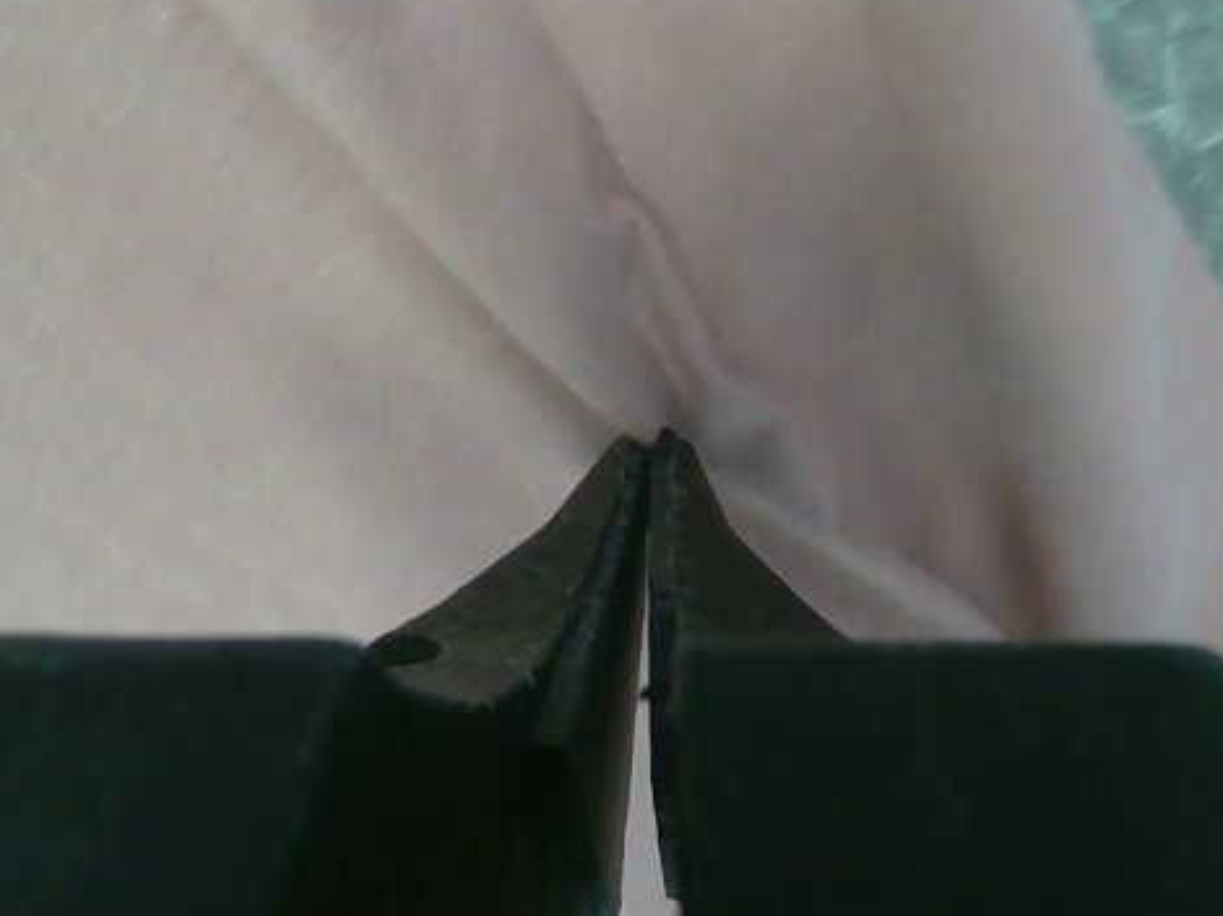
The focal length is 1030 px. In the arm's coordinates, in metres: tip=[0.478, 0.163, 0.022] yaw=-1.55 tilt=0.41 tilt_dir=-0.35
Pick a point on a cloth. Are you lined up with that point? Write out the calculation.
Cloth: pixel (373, 110)
Going straight down, the gripper lands at: (646, 441)
Offset right in the image ≈ -0.032 m
Offset up in the image ≈ 0.052 m
Image right, in the arm's axes = (cos(yaw), sin(yaw)) = (cos(-1.55), sin(-1.55)) = (0.021, -1.000)
Image up, in the arm's axes = (-sin(yaw), cos(yaw)) = (1.000, 0.021)
Move = offset right × image right + offset up × image up = -0.032 × (0.021, -1.000) + 0.052 × (1.000, 0.021) = (0.051, 0.033) m
Goal = tip + move = (0.478, 0.163) + (0.051, 0.033) = (0.529, 0.196) m
Length of the move = √(0.051² + 0.033²) = 0.061 m
Lined up (within 0.02 m)? 0.061 ≥ 0.02, so no
